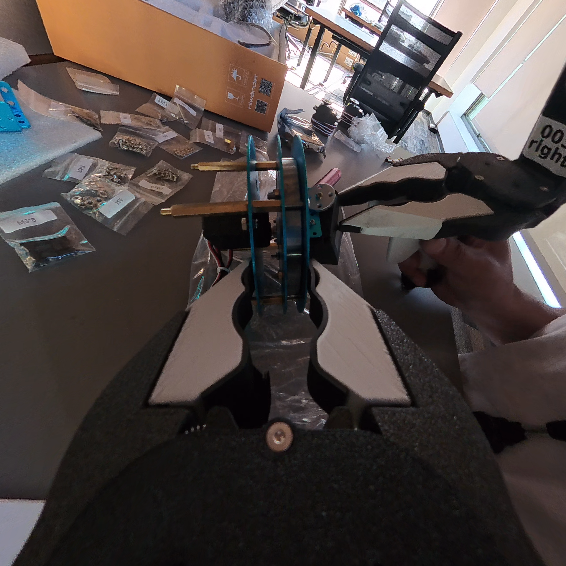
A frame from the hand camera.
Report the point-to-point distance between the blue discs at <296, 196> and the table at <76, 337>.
6.3 inches
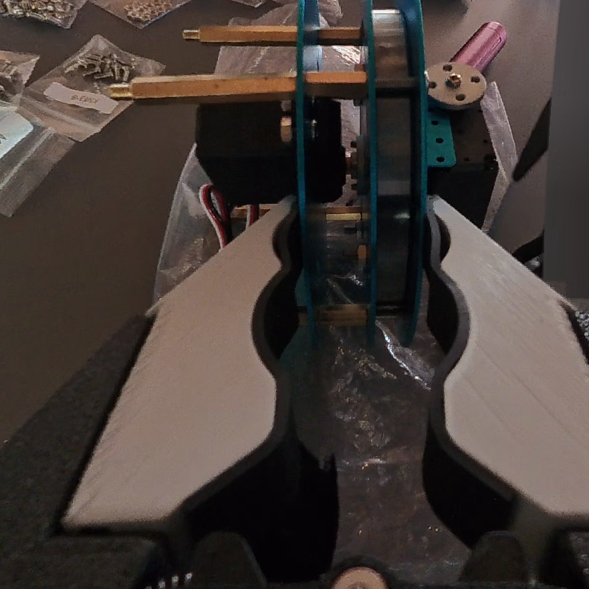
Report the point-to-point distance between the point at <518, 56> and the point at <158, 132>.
10.0 inches
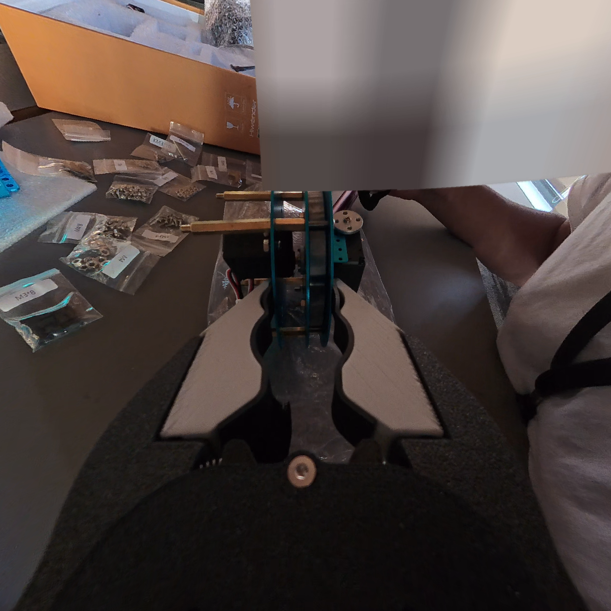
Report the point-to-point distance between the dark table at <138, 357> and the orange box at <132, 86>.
12.9 inches
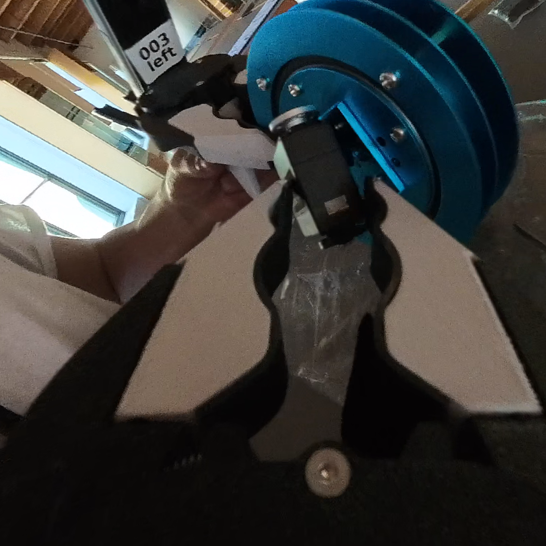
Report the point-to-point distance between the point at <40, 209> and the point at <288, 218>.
176.0 inches
